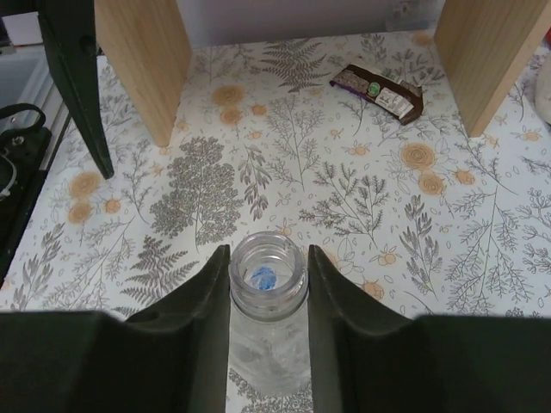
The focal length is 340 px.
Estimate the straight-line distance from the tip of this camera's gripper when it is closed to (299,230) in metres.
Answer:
0.213

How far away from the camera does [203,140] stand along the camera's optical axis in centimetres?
43.5

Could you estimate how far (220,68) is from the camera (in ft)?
1.664

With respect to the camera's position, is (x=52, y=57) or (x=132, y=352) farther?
(x=52, y=57)

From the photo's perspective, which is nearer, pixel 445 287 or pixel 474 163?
pixel 445 287

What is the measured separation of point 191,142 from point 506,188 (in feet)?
1.223

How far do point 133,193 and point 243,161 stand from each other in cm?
13.7

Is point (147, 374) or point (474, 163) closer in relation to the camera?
point (147, 374)

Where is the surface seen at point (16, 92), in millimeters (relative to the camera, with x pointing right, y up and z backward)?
(-408, 185, -526)

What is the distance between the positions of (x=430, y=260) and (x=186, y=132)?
331 mm

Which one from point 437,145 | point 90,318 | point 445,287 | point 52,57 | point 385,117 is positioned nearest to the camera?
point 90,318

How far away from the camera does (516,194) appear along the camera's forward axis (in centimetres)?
36.0

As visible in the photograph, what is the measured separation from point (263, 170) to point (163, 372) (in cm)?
36.4

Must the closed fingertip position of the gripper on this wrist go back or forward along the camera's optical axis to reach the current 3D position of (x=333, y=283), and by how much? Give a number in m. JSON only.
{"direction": "back", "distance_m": 0.050}

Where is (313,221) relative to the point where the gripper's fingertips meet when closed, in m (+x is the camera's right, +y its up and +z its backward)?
(0.042, 0.007, -0.215)

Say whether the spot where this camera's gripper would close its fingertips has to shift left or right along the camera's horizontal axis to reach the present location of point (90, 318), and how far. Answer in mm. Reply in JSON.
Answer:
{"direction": "left", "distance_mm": 17}

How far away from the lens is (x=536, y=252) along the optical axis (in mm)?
327

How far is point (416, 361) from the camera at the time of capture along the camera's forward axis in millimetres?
33

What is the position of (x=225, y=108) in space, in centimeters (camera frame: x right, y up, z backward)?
(-6.8, 13.9, -46.2)

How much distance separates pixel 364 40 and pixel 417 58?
8.6cm

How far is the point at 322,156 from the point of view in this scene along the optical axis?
0.407 metres

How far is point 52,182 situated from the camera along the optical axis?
0.421 metres

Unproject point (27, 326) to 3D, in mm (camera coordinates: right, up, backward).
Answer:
(-25, -12, -34)

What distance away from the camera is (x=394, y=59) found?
0.485 meters

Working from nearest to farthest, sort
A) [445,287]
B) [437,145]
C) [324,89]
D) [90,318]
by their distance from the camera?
1. [90,318]
2. [445,287]
3. [437,145]
4. [324,89]

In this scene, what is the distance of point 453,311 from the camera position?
30.6 centimetres

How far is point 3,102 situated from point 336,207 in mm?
534
